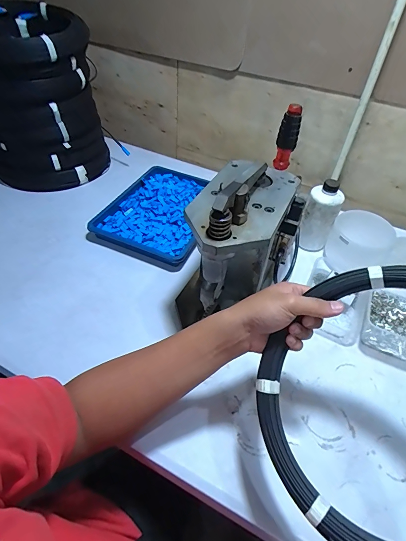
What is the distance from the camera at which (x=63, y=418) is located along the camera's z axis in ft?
1.111

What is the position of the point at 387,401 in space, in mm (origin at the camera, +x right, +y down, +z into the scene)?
(297, 211, 516)

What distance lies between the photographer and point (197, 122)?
102.2 cm

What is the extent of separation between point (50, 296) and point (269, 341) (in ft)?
1.405

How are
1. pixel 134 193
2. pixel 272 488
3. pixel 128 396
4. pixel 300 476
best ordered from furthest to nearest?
pixel 134 193 > pixel 272 488 > pixel 128 396 > pixel 300 476

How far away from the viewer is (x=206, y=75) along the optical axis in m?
0.909

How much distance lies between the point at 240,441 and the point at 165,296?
287mm

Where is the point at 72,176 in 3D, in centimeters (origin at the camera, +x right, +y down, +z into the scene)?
(-34.0, -24.6, 83.6)

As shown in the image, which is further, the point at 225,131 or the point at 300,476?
the point at 225,131

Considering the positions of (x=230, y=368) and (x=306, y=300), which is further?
(x=230, y=368)

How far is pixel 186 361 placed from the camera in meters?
0.387

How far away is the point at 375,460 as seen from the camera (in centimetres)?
45.3

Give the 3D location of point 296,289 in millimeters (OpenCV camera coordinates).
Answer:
(117, 24, 402)

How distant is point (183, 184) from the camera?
2.829 ft

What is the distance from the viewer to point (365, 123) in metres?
0.820

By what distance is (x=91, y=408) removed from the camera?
1.226ft

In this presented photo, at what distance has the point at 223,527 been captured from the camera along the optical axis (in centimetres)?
91.1

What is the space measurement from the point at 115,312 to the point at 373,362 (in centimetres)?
46.7

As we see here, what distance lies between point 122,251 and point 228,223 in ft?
1.185

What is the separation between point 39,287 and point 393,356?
2.193 feet

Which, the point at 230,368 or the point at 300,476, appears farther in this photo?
the point at 230,368

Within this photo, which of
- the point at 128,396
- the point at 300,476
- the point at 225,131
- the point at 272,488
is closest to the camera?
the point at 300,476

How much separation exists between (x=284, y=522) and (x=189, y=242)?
1.662ft
